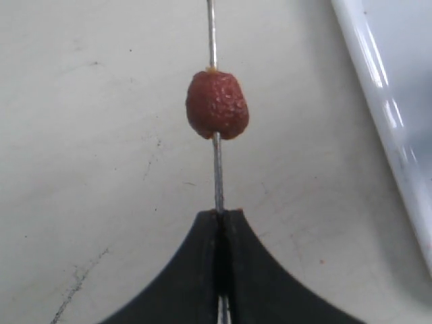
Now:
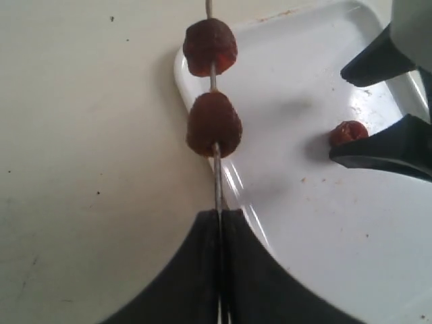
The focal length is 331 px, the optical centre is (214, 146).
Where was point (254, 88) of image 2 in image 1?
out of view
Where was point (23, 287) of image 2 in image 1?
[148, 166]
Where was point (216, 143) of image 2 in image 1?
moved
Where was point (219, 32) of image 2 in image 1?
moved
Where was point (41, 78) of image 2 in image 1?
out of view
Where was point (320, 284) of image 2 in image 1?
out of view
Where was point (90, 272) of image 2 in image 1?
[209, 159]
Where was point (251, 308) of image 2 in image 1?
on the gripper
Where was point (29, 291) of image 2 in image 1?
[153, 171]
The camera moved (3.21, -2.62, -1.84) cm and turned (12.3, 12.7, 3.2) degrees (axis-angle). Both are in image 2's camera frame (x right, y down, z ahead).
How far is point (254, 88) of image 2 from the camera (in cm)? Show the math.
Match in image 1: out of view, so can't triangulate
Depth ~ 26.3 cm
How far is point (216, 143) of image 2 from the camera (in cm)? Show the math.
Match in image 1: it moved, so can't triangulate
Depth ~ 11.7 cm
